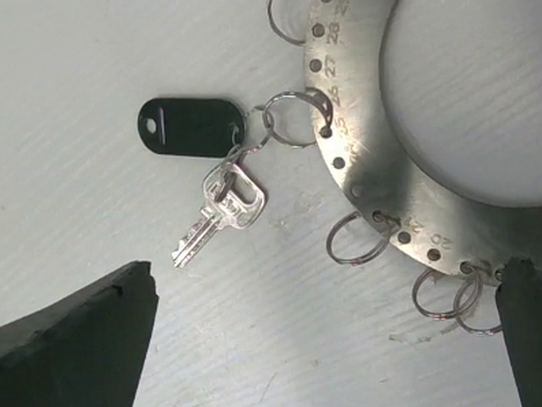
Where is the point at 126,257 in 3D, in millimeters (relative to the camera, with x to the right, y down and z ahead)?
(-61, 23, 260)

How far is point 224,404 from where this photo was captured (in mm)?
251

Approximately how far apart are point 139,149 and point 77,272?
0.228ft

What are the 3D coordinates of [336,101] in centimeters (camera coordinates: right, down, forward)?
(2.3, -3.5, 20.3)

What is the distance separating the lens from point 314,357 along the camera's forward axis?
0.740 feet

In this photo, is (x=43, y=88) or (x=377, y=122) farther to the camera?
(x=43, y=88)

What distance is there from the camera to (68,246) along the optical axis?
274 millimetres

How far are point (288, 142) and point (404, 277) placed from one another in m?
0.06

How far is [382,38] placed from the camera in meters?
0.19

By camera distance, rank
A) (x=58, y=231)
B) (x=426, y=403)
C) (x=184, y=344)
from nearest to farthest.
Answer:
(x=426, y=403), (x=184, y=344), (x=58, y=231)

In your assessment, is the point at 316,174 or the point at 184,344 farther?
the point at 184,344

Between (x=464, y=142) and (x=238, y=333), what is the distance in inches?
4.64

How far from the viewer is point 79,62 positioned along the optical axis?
0.827 ft

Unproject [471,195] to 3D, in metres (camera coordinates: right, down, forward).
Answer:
(0.066, -0.002, 0.187)

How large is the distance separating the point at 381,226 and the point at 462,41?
0.07 meters

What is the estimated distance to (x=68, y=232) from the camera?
27.3 cm

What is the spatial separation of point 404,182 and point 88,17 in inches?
5.73

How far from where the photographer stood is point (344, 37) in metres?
0.20

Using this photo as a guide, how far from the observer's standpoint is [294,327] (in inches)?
8.95

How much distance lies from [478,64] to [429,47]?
1.7cm

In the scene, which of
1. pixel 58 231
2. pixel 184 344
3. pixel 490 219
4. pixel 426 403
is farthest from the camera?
pixel 58 231

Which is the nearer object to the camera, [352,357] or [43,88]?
[352,357]

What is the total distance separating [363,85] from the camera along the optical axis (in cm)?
19.7
